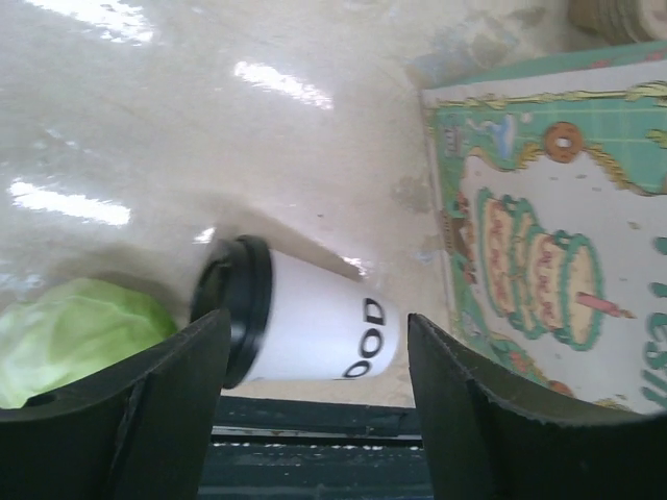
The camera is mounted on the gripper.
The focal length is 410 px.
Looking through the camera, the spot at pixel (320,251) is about 29.6 cm away.
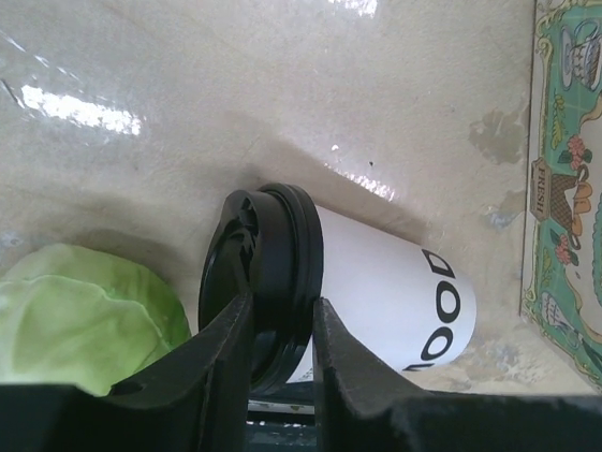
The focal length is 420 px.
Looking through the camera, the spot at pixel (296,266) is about 15.1 cm away.
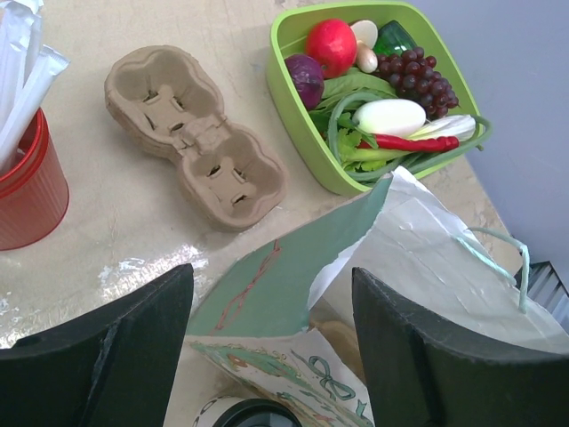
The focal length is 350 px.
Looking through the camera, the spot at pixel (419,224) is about 22.1 cm away.
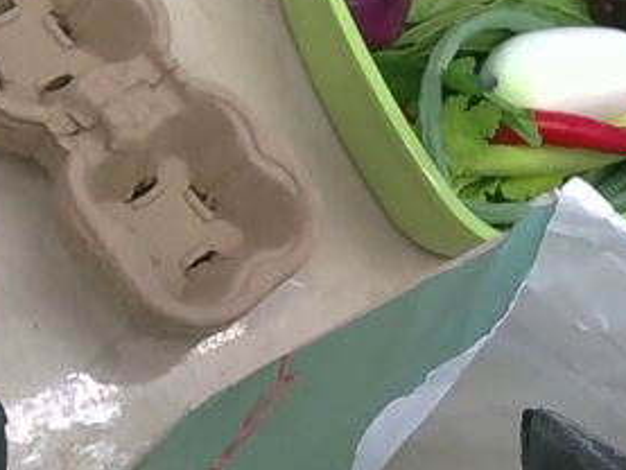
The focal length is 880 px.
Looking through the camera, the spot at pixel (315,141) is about 51.9 cm away.
